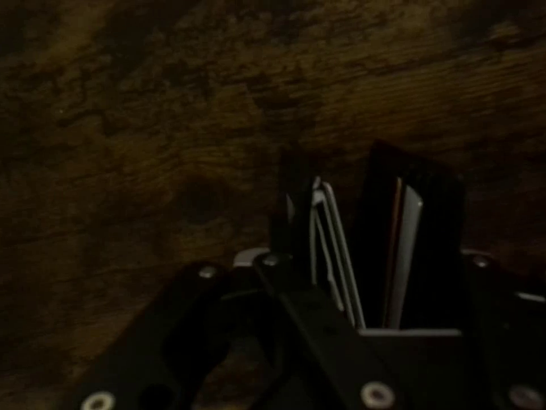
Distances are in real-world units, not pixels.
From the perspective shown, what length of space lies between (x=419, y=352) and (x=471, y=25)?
0.158 meters

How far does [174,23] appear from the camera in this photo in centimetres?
20.0

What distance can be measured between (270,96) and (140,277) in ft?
0.403

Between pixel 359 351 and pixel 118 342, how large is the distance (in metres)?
0.051

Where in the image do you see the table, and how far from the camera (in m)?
(136,143), 0.217 m

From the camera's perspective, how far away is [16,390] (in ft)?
0.865

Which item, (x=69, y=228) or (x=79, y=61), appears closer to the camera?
(x=79, y=61)

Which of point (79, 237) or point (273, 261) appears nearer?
point (273, 261)

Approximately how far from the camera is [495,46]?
7.37 inches

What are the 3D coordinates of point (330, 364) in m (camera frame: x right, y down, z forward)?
(0.011, 0.029, 0.076)

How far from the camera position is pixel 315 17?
0.193 metres

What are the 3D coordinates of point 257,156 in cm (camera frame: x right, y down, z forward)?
(-0.8, -2.4, 21.1)

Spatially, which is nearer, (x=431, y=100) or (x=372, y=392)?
(x=372, y=392)

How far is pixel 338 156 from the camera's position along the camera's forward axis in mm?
207

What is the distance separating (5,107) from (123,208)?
7.9 centimetres

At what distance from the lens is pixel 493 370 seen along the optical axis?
74 mm

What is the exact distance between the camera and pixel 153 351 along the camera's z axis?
8.8 cm

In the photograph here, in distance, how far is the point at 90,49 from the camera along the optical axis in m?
0.208
